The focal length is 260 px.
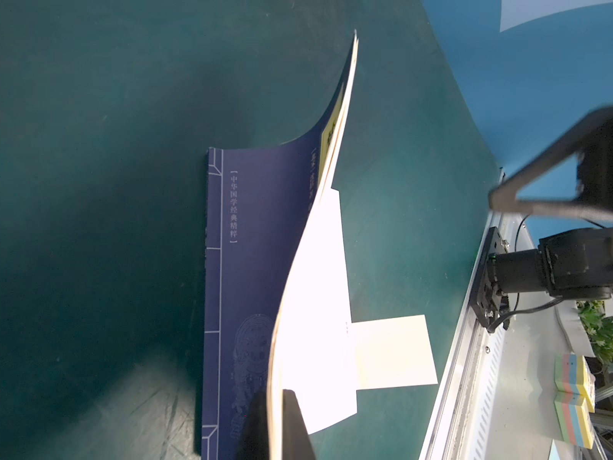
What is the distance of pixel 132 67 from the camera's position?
0.148 m

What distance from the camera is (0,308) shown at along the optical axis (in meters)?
0.097

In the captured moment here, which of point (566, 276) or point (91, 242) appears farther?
point (566, 276)

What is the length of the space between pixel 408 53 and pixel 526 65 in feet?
0.758

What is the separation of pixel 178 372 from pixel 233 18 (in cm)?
24.3

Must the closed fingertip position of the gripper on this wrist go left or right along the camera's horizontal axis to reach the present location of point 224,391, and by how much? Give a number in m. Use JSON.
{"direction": "left", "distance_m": 0.037}

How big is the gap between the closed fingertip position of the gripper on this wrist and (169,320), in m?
0.081

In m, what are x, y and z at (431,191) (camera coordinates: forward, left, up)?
(0.370, -0.168, 0.048)

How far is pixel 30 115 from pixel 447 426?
430 mm

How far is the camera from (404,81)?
0.377 metres

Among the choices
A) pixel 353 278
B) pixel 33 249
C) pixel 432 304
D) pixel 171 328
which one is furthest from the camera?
pixel 432 304

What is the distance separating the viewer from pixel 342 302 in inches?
8.83

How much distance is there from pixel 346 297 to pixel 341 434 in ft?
0.324

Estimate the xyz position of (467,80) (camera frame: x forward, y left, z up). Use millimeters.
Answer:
(511, -291, 257)

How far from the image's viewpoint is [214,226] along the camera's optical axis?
6.33 inches

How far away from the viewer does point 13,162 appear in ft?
0.351

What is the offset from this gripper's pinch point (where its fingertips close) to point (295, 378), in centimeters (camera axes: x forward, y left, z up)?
(7.9, -0.2, -4.2)

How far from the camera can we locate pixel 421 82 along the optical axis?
1.349 feet

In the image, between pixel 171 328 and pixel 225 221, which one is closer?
pixel 171 328

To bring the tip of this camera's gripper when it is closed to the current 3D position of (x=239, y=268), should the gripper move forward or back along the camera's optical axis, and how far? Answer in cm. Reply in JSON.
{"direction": "forward", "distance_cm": 6.2}

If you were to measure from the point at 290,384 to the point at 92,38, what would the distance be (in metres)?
0.230

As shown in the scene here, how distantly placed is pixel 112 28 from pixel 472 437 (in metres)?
0.502

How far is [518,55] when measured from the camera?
18.60 inches

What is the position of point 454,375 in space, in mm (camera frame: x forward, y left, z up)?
(327, -176, -164)

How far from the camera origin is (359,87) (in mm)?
302

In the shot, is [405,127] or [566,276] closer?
[405,127]

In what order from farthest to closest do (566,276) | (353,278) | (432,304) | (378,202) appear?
(566,276), (432,304), (378,202), (353,278)
